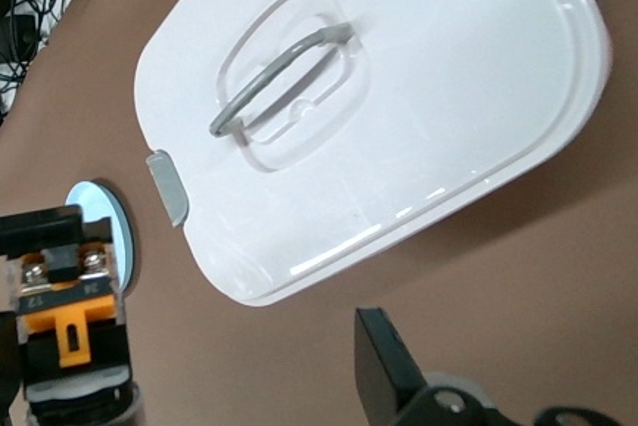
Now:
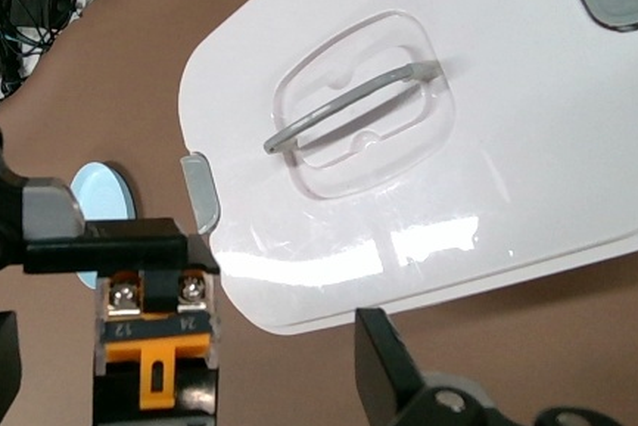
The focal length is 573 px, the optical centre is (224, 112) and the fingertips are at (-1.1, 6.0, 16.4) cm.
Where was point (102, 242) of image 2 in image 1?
[6, 230]
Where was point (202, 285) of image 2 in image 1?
[103, 254]
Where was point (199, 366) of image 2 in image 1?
[110, 324]
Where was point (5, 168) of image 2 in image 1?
out of view
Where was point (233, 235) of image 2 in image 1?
[203, 221]
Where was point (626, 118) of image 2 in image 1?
[510, 43]
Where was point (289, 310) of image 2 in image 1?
[262, 281]
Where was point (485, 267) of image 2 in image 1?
[417, 206]
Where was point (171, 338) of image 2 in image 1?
[78, 303]
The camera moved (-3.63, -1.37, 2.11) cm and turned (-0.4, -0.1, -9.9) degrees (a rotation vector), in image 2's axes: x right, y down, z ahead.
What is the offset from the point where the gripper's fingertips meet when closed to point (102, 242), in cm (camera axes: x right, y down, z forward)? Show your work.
Match in image 1: (6, 230)
Lens distortion: small
Corrected for the turn = (6, 230) rotated by (0.4, 0.1, 9.9) degrees = (-9, 187)
Disparity in x = -9 - 102 = -111 px
Pixels from centre = -9 - 224 = -233 px
Depth = (focal length * move right - pixels from centre * move ahead) / disparity = (573 * (-3.63) - (-233) * 2.11) / (-111) = (-2079.99 - (-491.63)) / (-111) = -1588.36 / (-111) = 14.3 cm
Right of the camera = (x - centre x) * depth / focal length = (102 - 224) * 14.3 / 573 = -3.0 cm
Down from the camera = (y - centre y) * depth / focal length = (242 - 112) * 14.3 / 573 = 3.2 cm
Offset = (right, down, depth) - fingertips = (-3.0, 3.2, 14.3) - (-1.1, 6.0, 16.4) = (-1.9, -2.8, -2.1) cm
Between the fingers? no
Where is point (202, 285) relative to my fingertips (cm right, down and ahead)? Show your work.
Match in image 1: (103, 254)
Lens distortion: small
Corrected for the turn = (103, 254) rotated by (0.4, 0.1, 9.9) degrees = (82, 227)
Disparity in x = 82 - 202 = -120 px
Pixels from centre = 82 - 224 = -142 px
Depth = (focal length * move right - pixels from centre * move ahead) / disparity = (573 * (-3.63) - (-142) * 2.11) / (-120) = (-2079.99 - (-299.62)) / (-120) = -1780.37 / (-120) = 14.8 cm
Right of the camera = (x - centre x) * depth / focal length = (202 - 224) * 14.8 / 573 = -0.6 cm
Down from the camera = (y - centre y) * depth / focal length = (285 - 112) * 14.8 / 573 = 4.5 cm
Offset = (right, down, depth) - fingertips = (-0.6, 4.5, 14.8) - (-1.1, 6.0, 16.4) = (0.5, -1.5, -1.6) cm
Between the fingers? maybe
